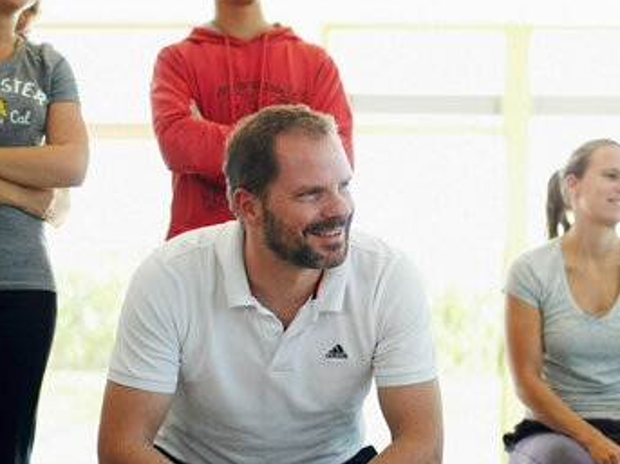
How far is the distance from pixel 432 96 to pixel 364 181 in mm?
669

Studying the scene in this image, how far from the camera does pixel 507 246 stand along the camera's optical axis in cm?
760

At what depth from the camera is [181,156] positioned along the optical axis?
2.77m

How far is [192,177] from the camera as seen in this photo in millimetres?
2879

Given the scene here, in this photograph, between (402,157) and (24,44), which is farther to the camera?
(402,157)

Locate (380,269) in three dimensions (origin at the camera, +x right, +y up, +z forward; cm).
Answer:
(12, -6, 216)

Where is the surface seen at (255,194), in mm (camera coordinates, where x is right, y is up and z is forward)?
(-86, 63, 2112)

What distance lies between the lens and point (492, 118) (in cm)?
769

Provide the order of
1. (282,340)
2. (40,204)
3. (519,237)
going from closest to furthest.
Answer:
(282,340)
(40,204)
(519,237)

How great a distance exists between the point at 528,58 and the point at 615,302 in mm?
4628

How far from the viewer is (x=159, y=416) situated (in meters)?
2.11

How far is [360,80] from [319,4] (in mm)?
589

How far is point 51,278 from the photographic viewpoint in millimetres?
2768

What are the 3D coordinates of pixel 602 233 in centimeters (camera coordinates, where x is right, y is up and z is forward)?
(77, -1, 329)

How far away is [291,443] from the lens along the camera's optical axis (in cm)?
214

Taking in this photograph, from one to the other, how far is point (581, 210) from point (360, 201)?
4472 millimetres

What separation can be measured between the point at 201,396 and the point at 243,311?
0.15 meters

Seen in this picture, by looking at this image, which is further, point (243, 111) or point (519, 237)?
point (519, 237)

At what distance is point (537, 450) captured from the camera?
289 centimetres

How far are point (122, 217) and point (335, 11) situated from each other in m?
1.81

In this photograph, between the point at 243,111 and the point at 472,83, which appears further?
the point at 472,83

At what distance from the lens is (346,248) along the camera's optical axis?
2.09m

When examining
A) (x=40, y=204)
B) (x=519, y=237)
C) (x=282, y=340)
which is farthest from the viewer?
(x=519, y=237)
